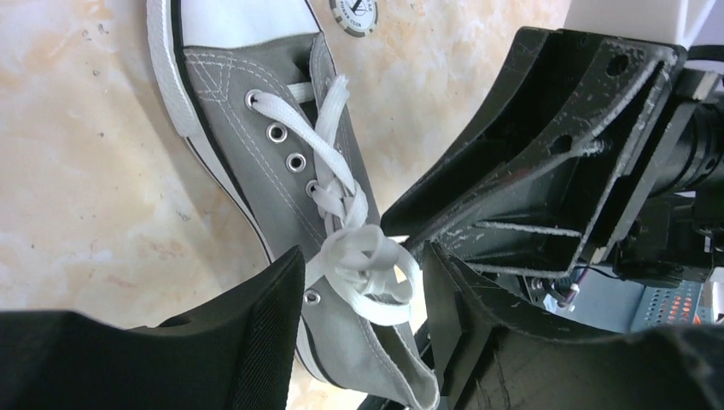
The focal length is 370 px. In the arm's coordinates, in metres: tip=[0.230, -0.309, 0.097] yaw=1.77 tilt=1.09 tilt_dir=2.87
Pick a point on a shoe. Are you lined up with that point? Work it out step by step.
Shoe: at (254, 93)
Where the gripper would land if it went straight down: (362, 252)
Offset right in the picture ≈ -0.035 m
Offset up in the picture ≈ 0.066 m
Picture right, in the arm's axes = (cos(yaw), sin(yaw)) = (cos(1.77), sin(1.77)) = (-0.198, 0.980)
Picture up, in the arm's axes = (-sin(yaw), cos(yaw)) = (-0.980, -0.198)
Move = offset right × picture right + offset up × picture up = -0.035 × (-0.198, 0.980) + 0.066 × (-0.980, -0.198) = (-0.058, -0.047) m
New position = tip + move = (0.230, -0.309) + (-0.058, -0.047) = (0.172, -0.356) m
Length of the move = √((-0.058)² + (-0.047)²) = 0.075 m
Lined up (within 0.02 m)? 0.075 ≥ 0.02, so no
